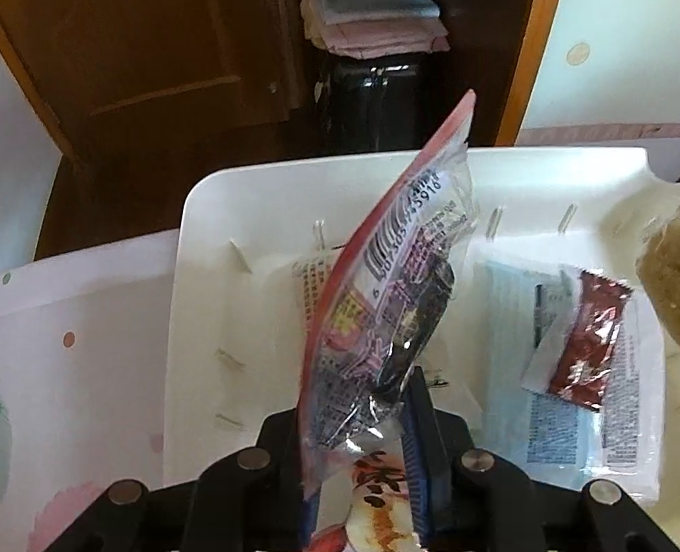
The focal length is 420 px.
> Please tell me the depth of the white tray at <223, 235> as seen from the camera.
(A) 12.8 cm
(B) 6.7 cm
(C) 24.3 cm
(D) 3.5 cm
C
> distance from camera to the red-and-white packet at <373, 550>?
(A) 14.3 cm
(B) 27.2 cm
A
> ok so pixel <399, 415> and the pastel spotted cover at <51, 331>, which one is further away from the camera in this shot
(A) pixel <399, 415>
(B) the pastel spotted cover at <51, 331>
B
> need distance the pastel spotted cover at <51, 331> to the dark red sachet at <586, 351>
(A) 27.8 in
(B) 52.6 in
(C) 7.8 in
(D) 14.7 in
D
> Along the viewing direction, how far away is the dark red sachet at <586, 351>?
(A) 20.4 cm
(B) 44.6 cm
A
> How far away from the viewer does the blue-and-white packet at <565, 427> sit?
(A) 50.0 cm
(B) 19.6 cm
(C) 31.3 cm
B
